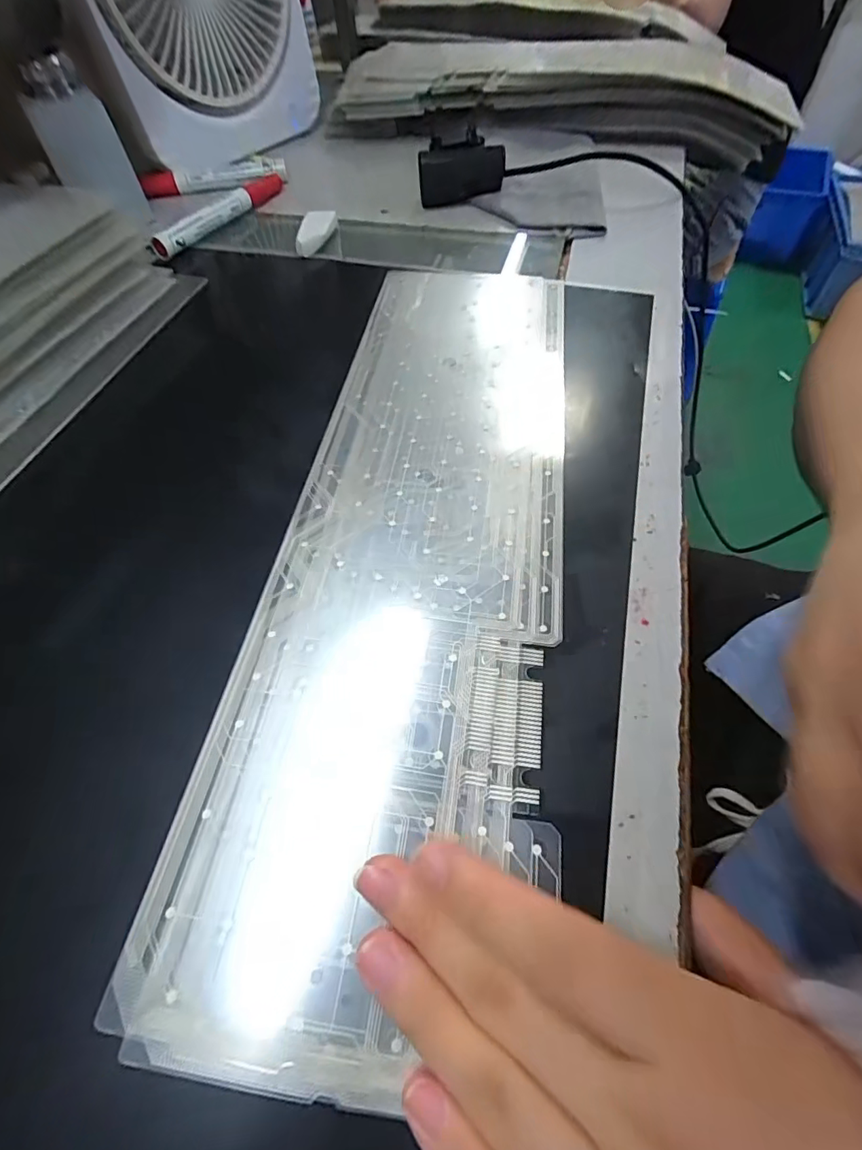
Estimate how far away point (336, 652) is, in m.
0.234
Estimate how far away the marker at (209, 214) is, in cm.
40.3
